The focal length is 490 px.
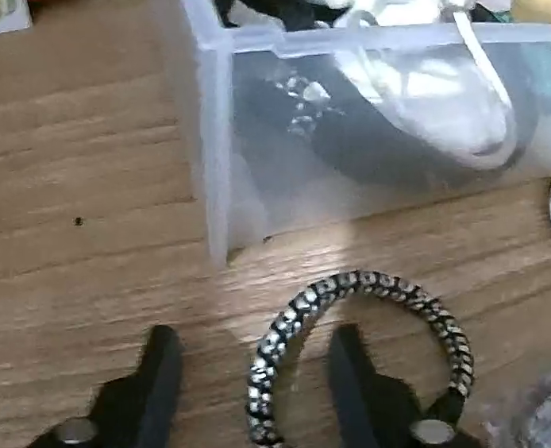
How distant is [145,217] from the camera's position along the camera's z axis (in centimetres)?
15.4

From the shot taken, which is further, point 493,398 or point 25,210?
point 25,210

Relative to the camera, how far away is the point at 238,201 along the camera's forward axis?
0.413 ft

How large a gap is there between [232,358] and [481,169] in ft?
0.339

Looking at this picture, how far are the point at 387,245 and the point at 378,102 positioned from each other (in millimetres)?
58

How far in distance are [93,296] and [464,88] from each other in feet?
0.388

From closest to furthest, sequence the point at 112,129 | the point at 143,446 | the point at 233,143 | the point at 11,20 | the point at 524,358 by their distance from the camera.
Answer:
1. the point at 143,446
2. the point at 233,143
3. the point at 524,358
4. the point at 112,129
5. the point at 11,20

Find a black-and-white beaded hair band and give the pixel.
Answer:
(384, 291)

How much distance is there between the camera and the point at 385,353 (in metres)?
0.131

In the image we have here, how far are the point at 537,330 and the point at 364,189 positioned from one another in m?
0.073

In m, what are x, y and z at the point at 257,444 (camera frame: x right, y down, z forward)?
(-0.004, 0.055, 0.113)

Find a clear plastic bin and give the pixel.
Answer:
[225, 148]

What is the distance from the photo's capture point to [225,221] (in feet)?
0.426

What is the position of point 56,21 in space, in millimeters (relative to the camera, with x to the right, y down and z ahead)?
(-115, -107, 224)

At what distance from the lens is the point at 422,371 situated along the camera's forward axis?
12.9 cm

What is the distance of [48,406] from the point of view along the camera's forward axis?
4.47 inches

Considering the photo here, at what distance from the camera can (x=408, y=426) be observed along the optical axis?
8.0cm

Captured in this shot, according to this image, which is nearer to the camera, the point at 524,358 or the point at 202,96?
the point at 202,96

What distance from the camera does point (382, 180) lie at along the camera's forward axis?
14.3cm
